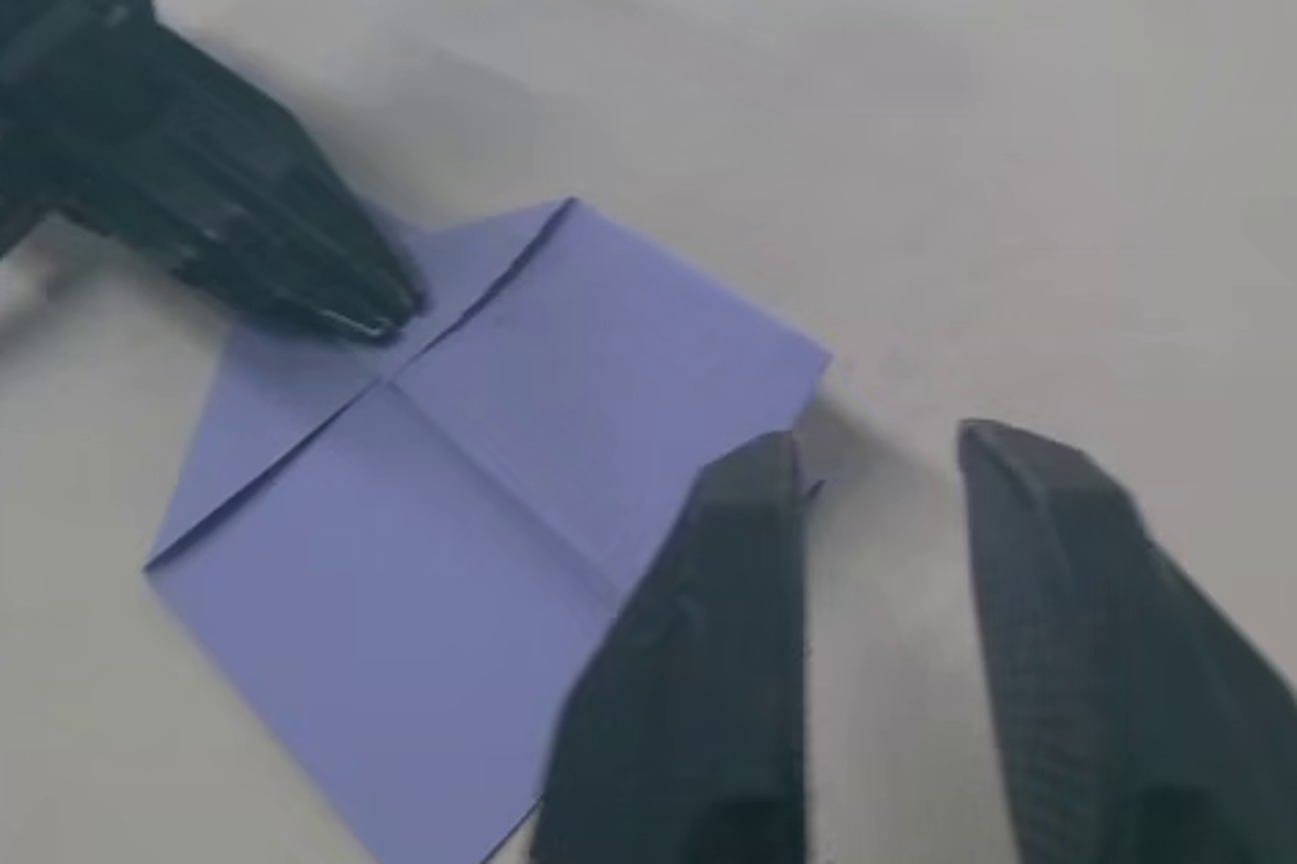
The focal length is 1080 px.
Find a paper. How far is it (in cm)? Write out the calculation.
Pixel: (412, 530)
Edges: (275, 729), (617, 225)
Size in the image = sqrt((617 - 275)**2 + (729 - 225)**2) = 609 px
True size ~ 8.9 cm
Depth = focal length * true size / size in the image = 1080 * 8.9 / 609 = 15.8 cm
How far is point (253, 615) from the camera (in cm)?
15.7
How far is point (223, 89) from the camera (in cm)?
17.9
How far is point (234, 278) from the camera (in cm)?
17.1
